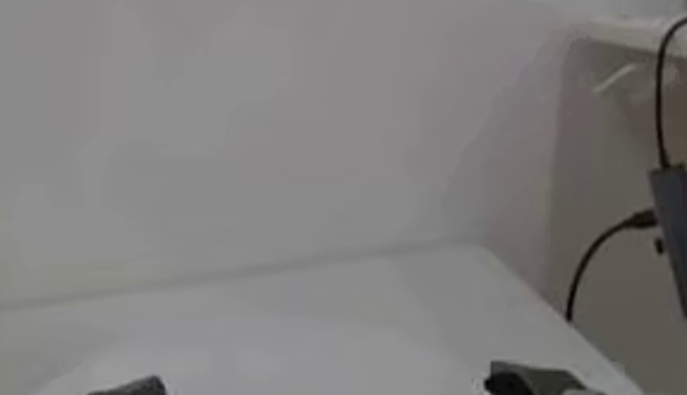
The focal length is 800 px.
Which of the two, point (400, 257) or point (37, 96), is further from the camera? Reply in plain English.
Point (400, 257) is the more distant one.
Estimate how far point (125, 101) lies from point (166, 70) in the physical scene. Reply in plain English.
About 2 in, straight-line.
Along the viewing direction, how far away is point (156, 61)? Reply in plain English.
Looks like 28 in.
